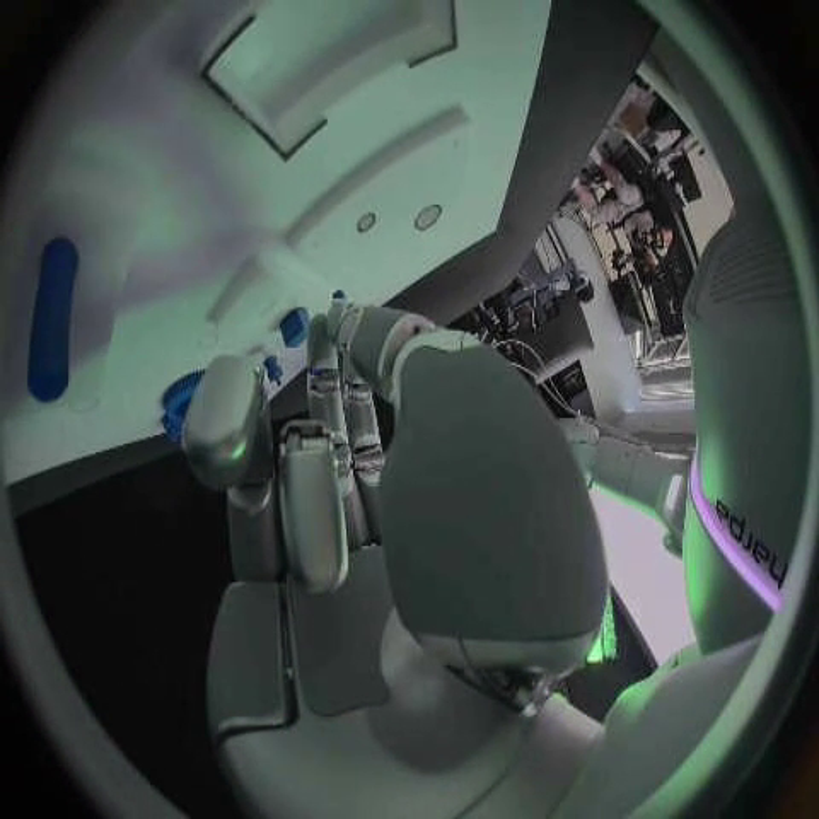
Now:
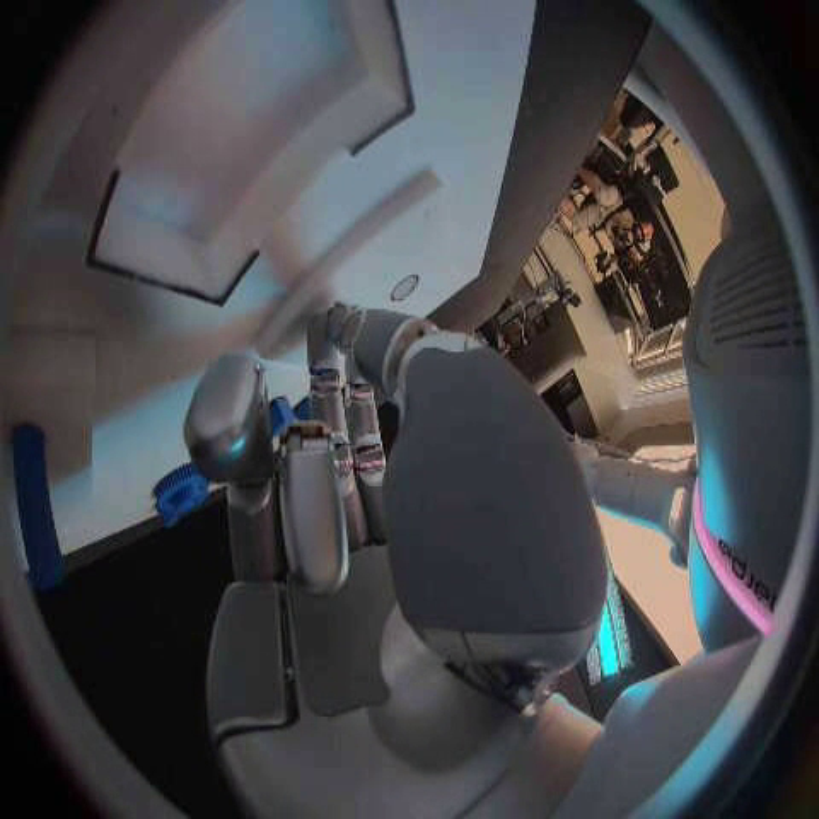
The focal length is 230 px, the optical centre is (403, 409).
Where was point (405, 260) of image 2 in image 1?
[432, 186]
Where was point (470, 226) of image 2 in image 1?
[491, 170]
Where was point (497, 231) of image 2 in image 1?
[515, 186]
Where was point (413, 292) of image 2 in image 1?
[436, 224]
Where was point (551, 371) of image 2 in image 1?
[558, 358]
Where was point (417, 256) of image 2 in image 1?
[442, 187]
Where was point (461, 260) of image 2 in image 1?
[481, 206]
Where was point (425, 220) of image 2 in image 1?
[453, 152]
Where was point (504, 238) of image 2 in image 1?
[521, 196]
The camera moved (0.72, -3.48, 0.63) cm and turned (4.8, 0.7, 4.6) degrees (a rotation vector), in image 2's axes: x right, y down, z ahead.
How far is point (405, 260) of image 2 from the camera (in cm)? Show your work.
Same point in image 1: (432, 186)
Lens distortion: too large to triangulate
Estimated depth ≈ 12.3 cm
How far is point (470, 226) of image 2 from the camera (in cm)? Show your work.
Same point in image 1: (491, 170)
Lens distortion: too large to triangulate
Estimated depth ≈ 13.3 cm
